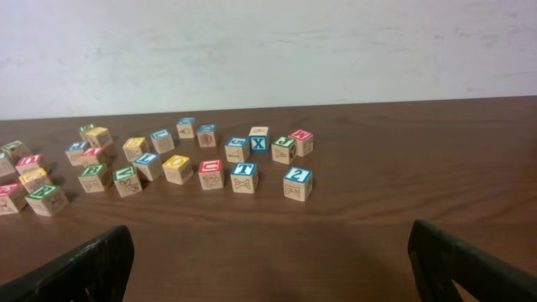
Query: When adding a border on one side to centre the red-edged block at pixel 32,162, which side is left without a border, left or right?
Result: Right.
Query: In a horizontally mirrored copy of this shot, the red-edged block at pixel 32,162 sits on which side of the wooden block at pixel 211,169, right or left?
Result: Right.
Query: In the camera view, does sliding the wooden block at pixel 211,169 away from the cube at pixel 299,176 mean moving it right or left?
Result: Left.
